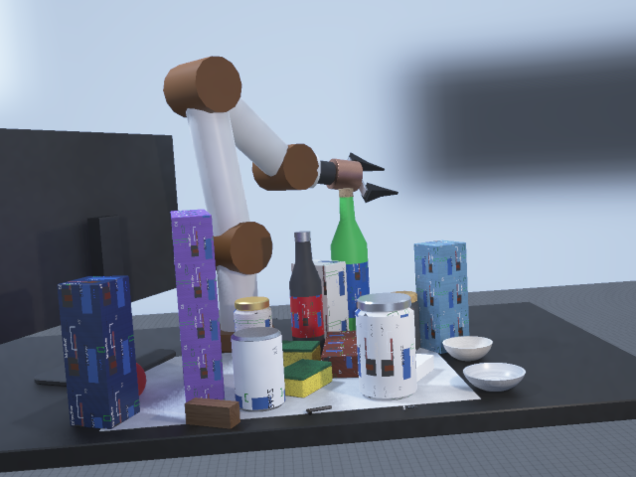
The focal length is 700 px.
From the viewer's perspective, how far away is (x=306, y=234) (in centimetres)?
127.8

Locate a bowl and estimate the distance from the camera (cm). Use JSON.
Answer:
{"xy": [467, 343], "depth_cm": 126.5}

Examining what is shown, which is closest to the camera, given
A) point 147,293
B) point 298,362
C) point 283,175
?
point 298,362

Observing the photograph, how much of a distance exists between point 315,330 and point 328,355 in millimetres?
123

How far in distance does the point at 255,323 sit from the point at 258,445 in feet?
1.072

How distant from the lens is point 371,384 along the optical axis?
40.69 inches

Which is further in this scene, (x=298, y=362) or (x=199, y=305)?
(x=298, y=362)

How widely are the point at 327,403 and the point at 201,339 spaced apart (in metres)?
0.208

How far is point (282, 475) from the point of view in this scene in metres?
2.520

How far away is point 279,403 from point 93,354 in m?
0.271

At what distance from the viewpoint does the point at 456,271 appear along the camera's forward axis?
50.03 inches

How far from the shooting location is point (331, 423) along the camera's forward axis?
37.62 inches

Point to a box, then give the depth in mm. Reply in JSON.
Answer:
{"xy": [441, 292], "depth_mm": 1257}

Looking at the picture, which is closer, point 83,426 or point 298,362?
point 83,426

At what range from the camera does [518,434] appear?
2756 mm

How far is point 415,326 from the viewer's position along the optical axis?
1284mm

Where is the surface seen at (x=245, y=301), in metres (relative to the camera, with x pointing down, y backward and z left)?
(0.113, -1.262, 0.129)

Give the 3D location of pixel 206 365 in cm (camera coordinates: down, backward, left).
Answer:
(18.5, -102.9, 16.3)

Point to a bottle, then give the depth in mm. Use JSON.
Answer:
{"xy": [306, 294], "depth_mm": 1272}

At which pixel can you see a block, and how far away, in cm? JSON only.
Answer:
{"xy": [212, 412], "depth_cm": 96.7}

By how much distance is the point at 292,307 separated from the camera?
1288mm
